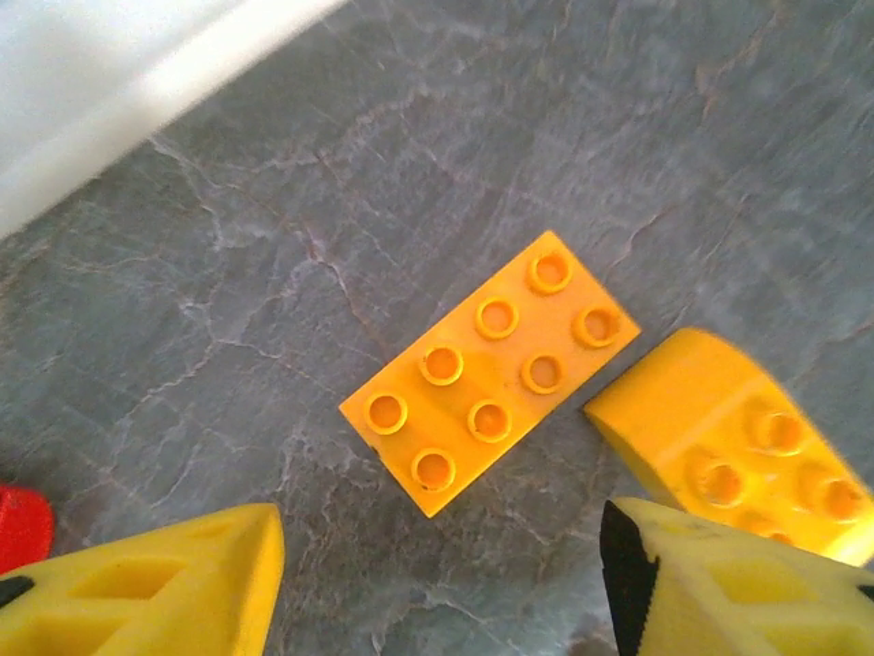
Prompt: If the curved yellow lego @ <731, 451> slides left in the image, does the sideways gap between it and the flat yellow eight-stud lego @ <493, 372> get smaller?
(A) yes (B) no
Response: A

Prompt: Were the wrist camera rolled upside down about its lens axis, would the flat yellow eight-stud lego @ <493, 372> show up to the left or right of the curved yellow lego @ <731, 451>?
(A) left (B) right
Response: B

